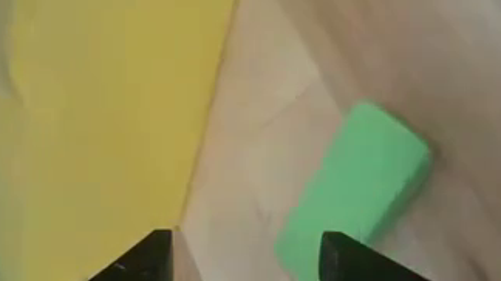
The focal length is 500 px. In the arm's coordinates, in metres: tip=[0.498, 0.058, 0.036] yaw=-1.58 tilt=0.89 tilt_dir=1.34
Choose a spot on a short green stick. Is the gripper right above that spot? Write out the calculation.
Short green stick: pixel (354, 196)
Going straight down, the gripper lands at: (338, 221)
Error right in the image: about 0.005 m
Error up in the image: about 0.007 m
Image right, in the arm's axes = (cos(yaw), sin(yaw)) = (cos(-1.58), sin(-1.58)) = (-0.009, -1.000)
Image up, in the arm's axes = (-sin(yaw), cos(yaw)) = (1.000, -0.009)
Move = error right * image right + error up * image up = 0.005 * (-0.009, -1.000) + 0.007 * (1.000, -0.009) = (0.007, -0.005) m
Target = tip + move = (0.498, 0.058) + (0.007, -0.005) = (0.505, 0.053) m
Distance to move = sqrt(0.007^2 + (-0.005)^2) = 0.009 m
Lined up (within 0.02 m)? 0.009 < 0.02, so yes
